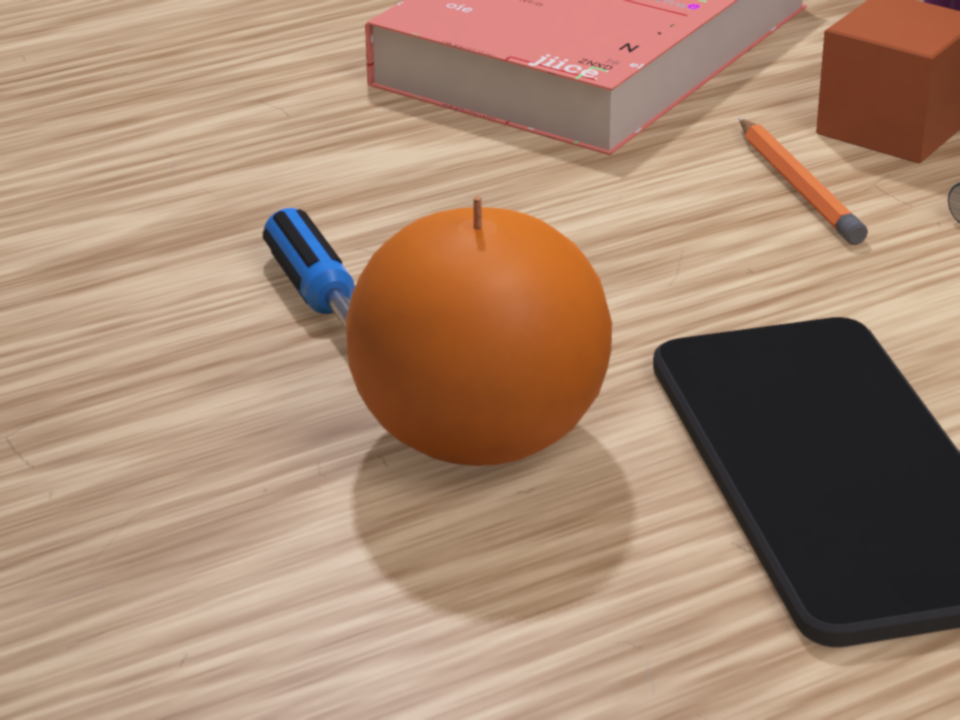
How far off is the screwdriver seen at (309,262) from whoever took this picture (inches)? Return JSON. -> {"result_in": 29.8}
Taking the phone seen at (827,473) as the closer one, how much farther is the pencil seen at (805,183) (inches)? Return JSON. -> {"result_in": 6.3}
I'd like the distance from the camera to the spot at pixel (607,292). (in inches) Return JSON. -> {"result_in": 30.4}
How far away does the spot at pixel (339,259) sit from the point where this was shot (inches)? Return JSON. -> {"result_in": 29.9}
